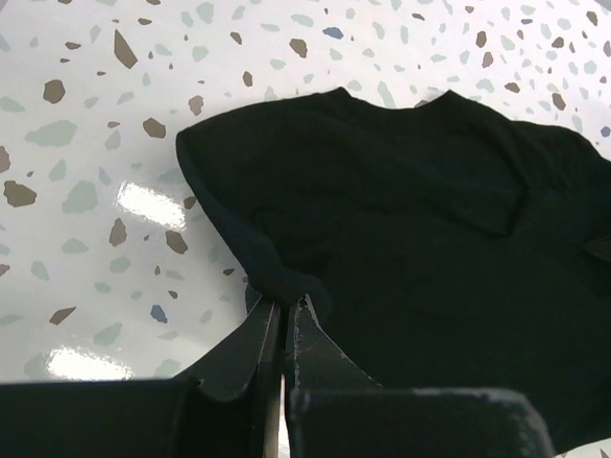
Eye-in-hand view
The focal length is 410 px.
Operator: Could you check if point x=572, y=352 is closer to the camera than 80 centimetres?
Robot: Yes
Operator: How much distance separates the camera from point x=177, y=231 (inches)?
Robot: 12.5 inches
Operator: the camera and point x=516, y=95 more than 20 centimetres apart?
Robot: Yes
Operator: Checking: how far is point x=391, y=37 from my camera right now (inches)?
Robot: 15.5 inches
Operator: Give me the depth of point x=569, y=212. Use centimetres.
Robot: 41.3 centimetres
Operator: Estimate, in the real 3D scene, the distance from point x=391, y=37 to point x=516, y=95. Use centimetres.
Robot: 15.1 centimetres
